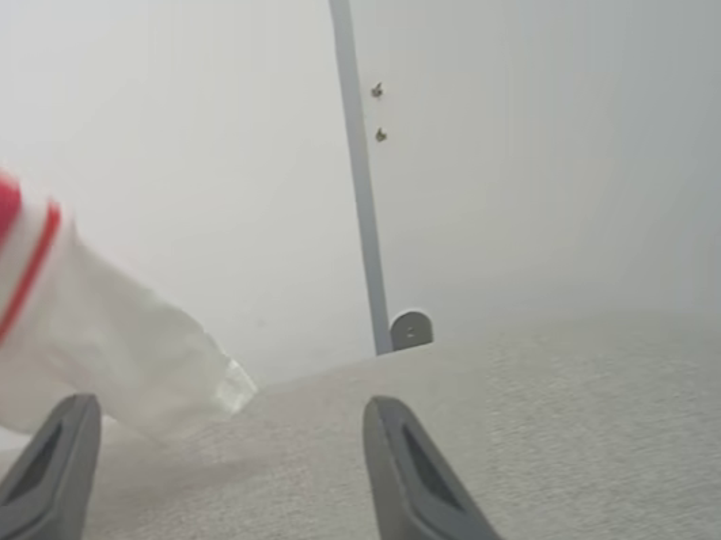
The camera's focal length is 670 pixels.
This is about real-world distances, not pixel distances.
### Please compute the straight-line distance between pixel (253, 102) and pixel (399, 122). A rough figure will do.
13 centimeters

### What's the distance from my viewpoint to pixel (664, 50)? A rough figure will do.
64 centimeters

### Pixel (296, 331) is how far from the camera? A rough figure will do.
57 centimeters

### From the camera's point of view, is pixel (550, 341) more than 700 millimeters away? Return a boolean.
False

